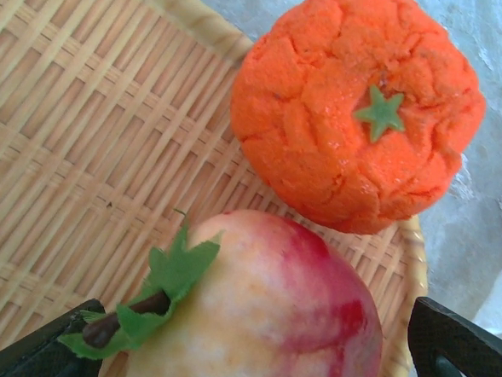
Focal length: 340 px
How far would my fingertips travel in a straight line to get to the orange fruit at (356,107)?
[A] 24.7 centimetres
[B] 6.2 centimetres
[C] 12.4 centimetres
[B]

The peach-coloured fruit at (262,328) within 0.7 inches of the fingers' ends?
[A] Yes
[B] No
[B]

